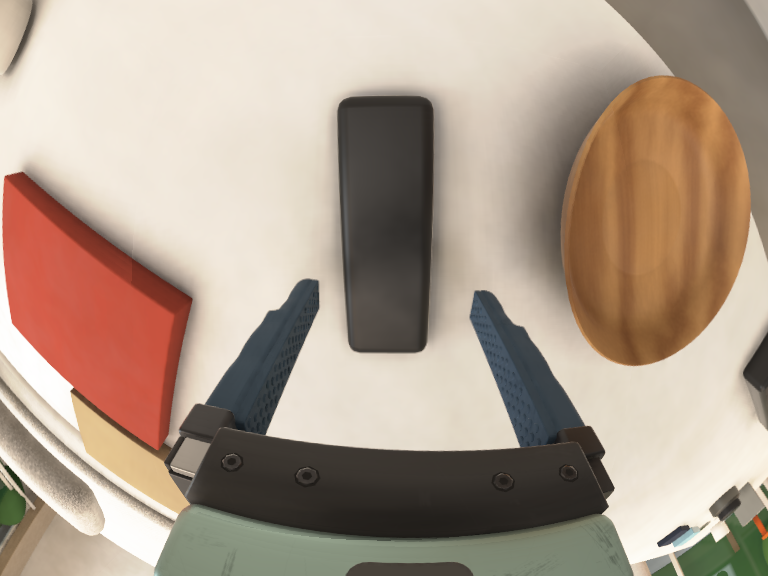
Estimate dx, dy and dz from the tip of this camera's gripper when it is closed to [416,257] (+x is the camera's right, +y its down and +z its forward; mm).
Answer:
(11, -22, 1)

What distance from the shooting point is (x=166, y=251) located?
18.7 centimetres

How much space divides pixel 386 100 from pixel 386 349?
13.9cm

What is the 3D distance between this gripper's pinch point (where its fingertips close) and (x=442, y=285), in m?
0.04

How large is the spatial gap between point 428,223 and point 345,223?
4.3 centimetres

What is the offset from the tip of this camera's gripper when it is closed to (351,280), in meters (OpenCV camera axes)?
(-0.024, -0.010, 0.008)

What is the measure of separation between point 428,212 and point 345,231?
1.74 inches

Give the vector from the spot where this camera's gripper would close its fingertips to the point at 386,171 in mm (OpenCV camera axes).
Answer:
(-5, -64, -16)

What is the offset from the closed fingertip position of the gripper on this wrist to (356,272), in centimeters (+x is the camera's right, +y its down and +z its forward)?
(-2.1, -1.4, 0.5)

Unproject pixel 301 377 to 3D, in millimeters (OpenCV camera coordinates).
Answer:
(-60, 65, 223)

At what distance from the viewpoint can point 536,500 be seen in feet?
0.15

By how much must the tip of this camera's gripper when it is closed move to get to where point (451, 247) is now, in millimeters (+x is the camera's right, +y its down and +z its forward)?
(33, -29, 15)

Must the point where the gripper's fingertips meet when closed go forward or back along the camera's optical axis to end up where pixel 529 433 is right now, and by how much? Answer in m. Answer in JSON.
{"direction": "back", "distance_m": 0.084}

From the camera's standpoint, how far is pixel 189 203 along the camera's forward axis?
175mm

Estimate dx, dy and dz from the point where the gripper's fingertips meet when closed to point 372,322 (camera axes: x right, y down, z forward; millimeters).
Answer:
(-13, 14, 17)

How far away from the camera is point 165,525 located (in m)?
0.90

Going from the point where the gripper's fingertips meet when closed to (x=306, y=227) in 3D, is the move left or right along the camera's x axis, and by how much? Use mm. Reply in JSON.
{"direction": "left", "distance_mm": 51}

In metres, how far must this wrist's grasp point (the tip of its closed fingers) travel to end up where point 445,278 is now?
0.04

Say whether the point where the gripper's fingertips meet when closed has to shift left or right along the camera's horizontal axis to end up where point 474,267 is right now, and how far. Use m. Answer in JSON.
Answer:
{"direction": "right", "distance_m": 0.048}

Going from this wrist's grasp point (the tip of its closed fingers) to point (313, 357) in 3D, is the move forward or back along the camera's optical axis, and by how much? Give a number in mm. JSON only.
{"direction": "forward", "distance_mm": 47}
